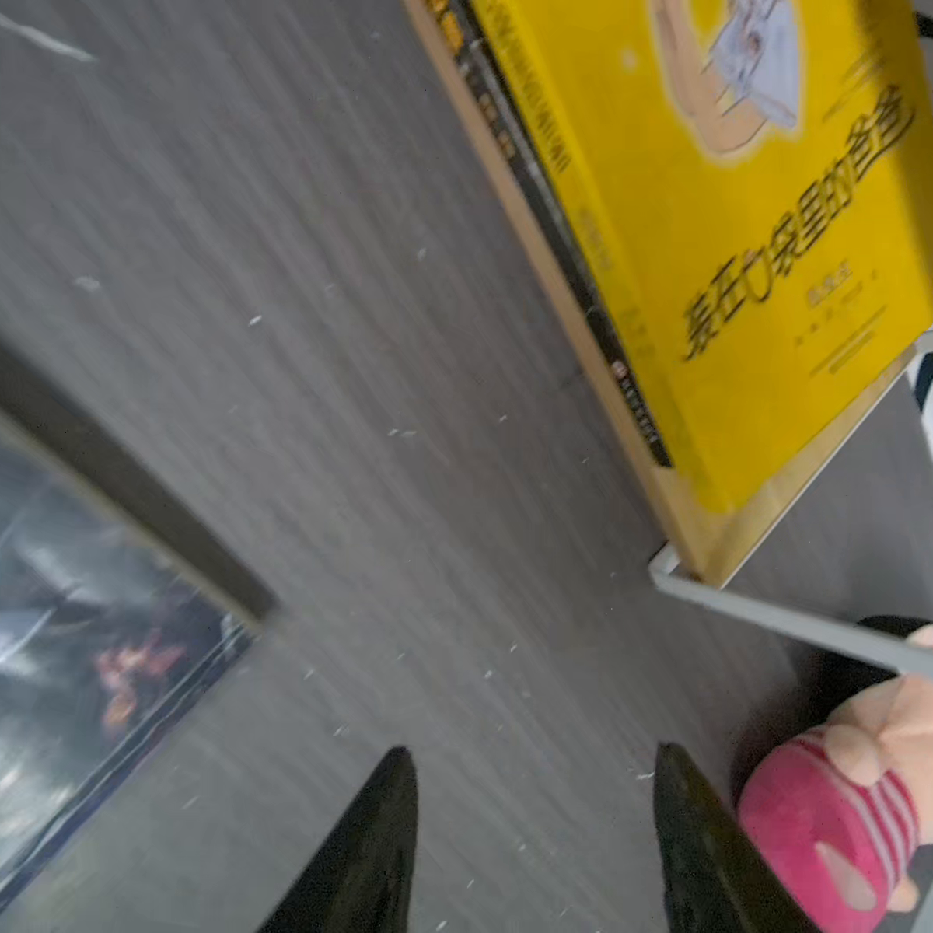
Moving a pointer leftward across the image, is the yellow book reached after the pink plush doll?
A) yes
B) no
=> A
If the pink plush doll started tipping sideways toward the yellow book, which side of the pink plush doll, left or right as the camera sees it, would need a brace?
A) left
B) right
=> A
If the camera fired its flash, would the pink plush doll catch less of that light than the yellow book?
A) yes
B) no
=> A
Picture a shutter sliding up over the image from the bottom. Which gets covered first: the pink plush doll or the yellow book?
A) the pink plush doll
B) the yellow book
=> A
